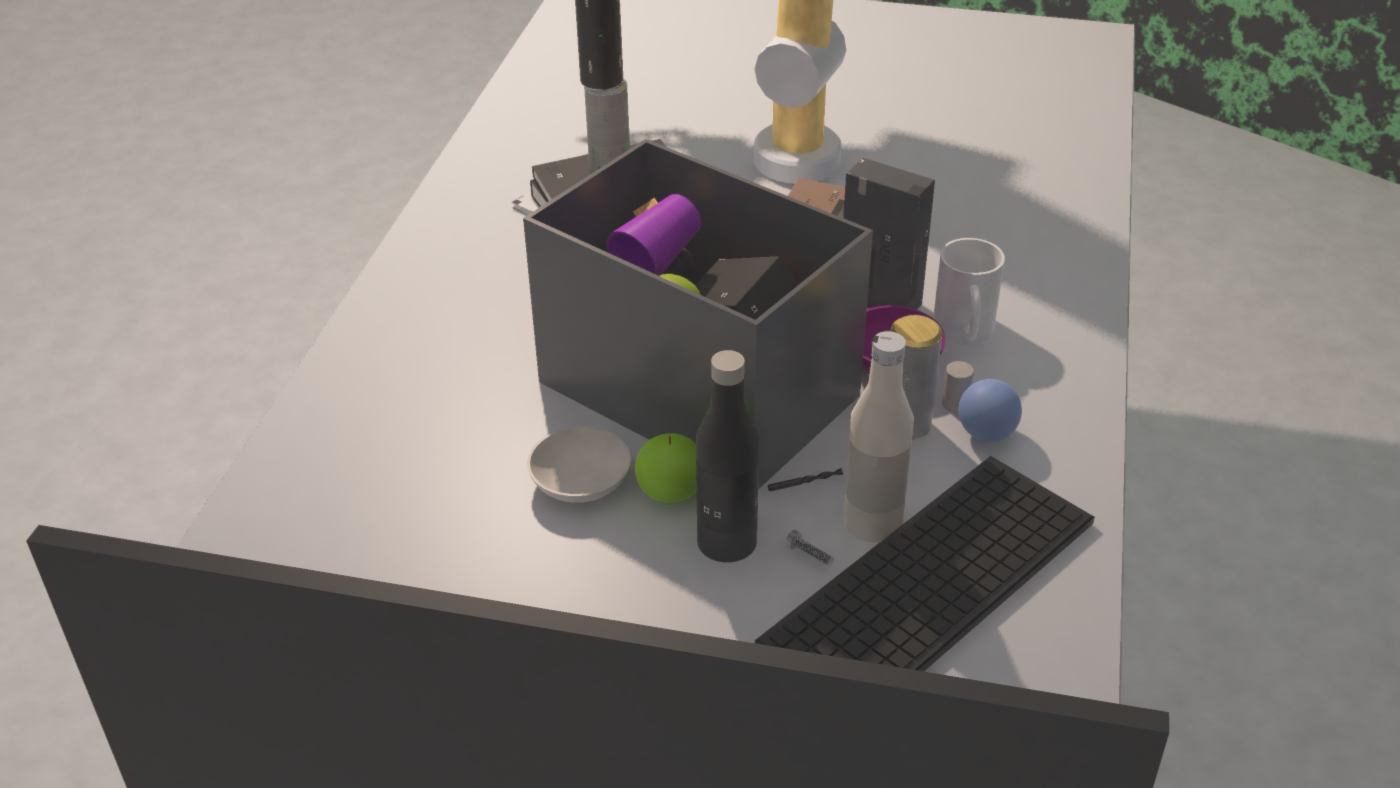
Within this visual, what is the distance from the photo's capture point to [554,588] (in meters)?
1.501

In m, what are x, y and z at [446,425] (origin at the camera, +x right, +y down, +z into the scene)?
(-0.276, 0.034, 1.687)

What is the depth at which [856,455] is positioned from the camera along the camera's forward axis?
4.876ft

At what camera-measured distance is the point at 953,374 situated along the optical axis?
5.474 feet

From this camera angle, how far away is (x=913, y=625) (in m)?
1.438

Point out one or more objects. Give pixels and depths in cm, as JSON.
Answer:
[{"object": "can", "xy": [606, 125], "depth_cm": 190.3}, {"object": "bottle", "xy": [727, 466], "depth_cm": 144.3}]

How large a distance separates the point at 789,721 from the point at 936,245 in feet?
2.829

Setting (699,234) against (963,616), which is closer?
(963,616)

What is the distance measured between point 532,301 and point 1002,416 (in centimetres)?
51.4

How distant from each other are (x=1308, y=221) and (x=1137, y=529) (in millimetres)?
1158

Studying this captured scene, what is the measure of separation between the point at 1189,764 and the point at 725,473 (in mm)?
1293

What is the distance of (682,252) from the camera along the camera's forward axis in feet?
5.479

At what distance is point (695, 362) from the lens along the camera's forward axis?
5.073 feet

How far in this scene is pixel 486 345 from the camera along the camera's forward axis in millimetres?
1795

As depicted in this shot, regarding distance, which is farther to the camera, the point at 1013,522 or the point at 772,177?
the point at 772,177

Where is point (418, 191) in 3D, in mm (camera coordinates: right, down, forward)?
(-373, -268, 2050)

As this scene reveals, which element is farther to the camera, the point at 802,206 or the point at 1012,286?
the point at 1012,286

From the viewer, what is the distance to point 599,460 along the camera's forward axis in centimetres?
163.3
